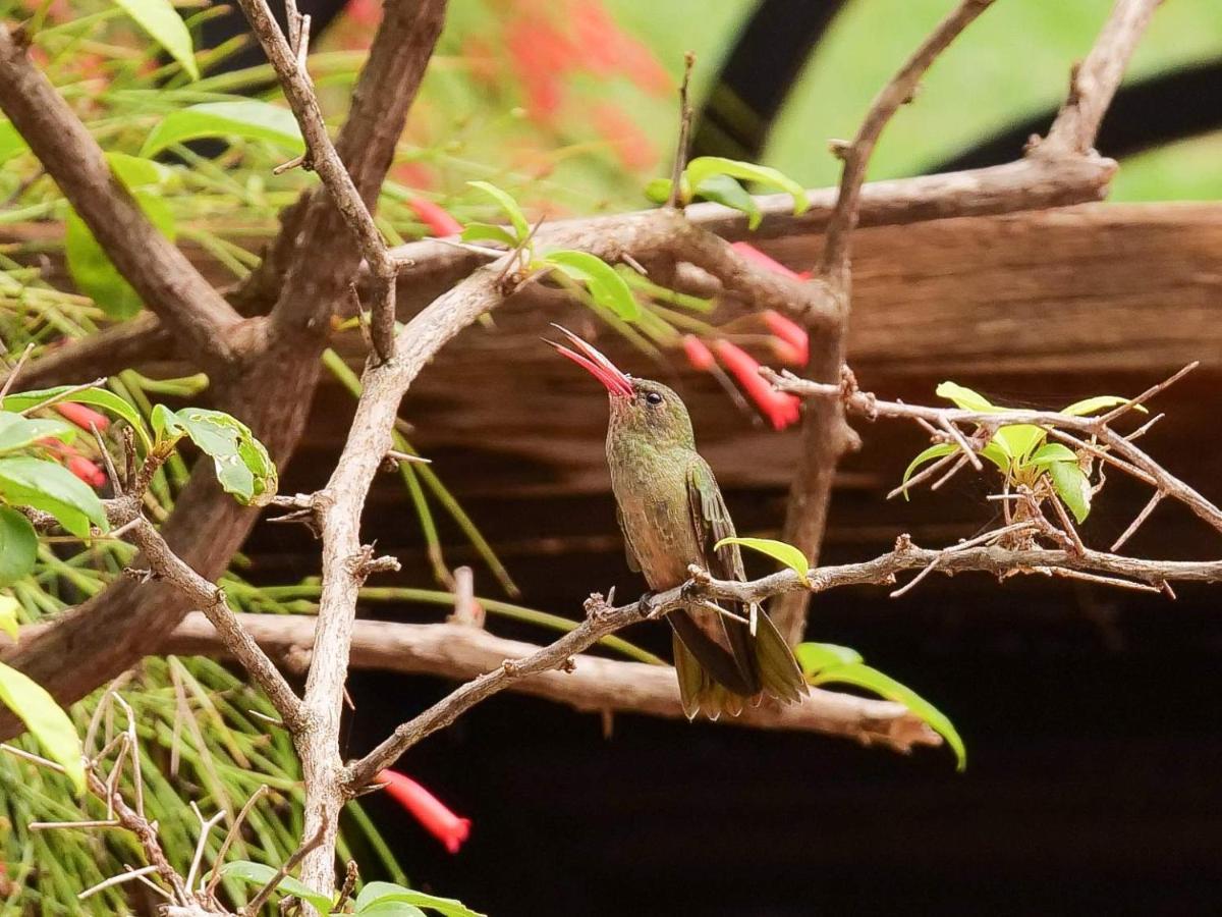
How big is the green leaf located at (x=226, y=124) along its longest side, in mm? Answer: 31 millimetres.
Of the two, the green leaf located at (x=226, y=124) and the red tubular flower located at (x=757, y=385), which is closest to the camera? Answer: The green leaf.
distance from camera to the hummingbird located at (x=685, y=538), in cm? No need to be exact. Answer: 42 centimetres.
